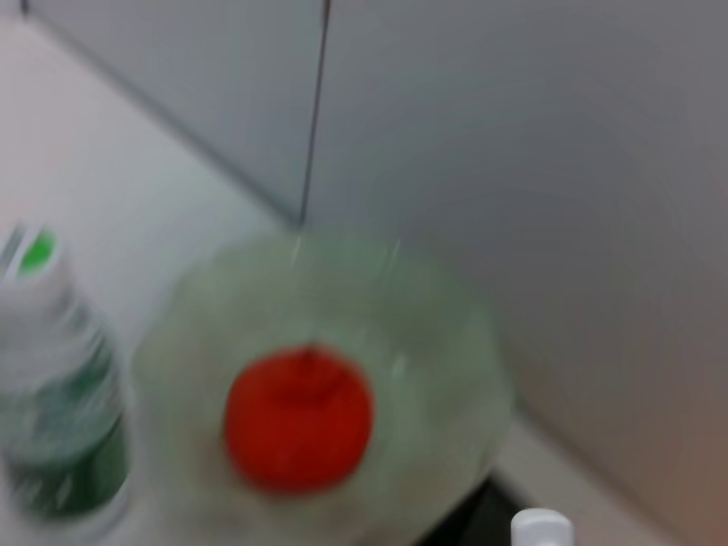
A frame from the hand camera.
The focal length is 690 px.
Query: pixel 597,185 further from lens than the fruit plate seen at 444,375
(Y/N)
Result: N
Query: Who is nearer to the camera, pixel 531,36 or pixel 184,375?
Result: Pixel 531,36
Query: Find an orange. Give the pixel, then the depth in inches.
Result: 298,418, 14.9 inches
Query: What depth does the camera see pixel 511,378 at (inches)?
Result: Approximately 18.3 inches
Query: Where in the image do you see a bottle, and how far from the camera (in inches)?
Result: 56,397, 11.4 inches
Query: Find a grey wall and give the pixel.
Result: 512,137
